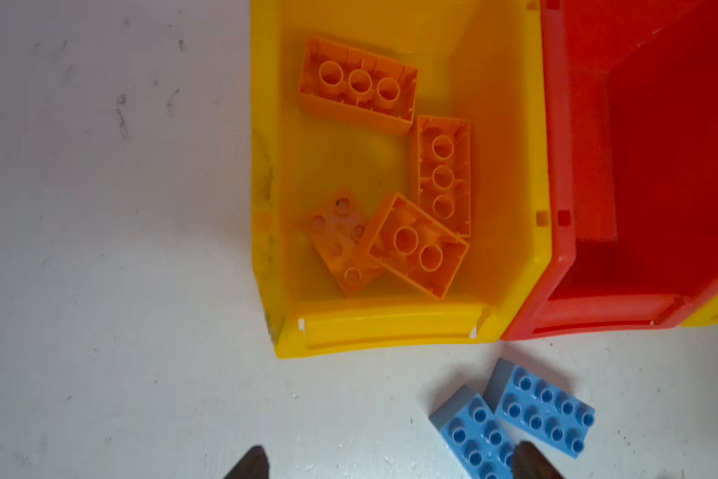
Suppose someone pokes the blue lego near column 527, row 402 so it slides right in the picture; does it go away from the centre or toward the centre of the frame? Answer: away from the centre
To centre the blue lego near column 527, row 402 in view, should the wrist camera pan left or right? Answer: right
